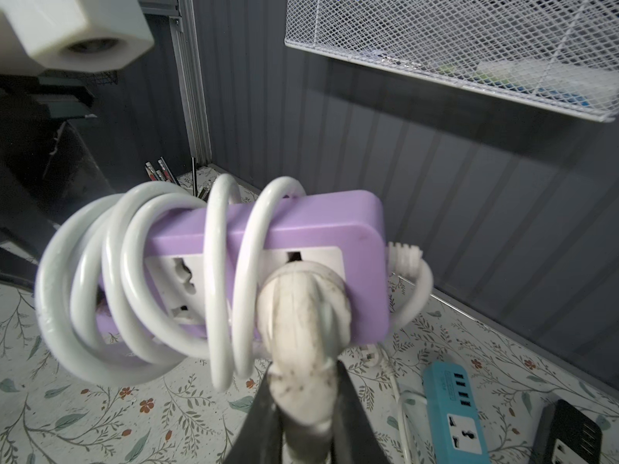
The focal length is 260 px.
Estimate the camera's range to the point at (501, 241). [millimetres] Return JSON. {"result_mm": 439}
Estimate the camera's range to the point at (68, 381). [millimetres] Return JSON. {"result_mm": 346}
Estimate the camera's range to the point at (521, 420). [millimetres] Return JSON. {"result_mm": 367}
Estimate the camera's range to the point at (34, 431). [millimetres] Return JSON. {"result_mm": 306}
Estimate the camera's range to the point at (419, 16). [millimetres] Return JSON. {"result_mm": 300}
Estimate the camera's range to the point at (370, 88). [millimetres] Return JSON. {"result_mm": 461}
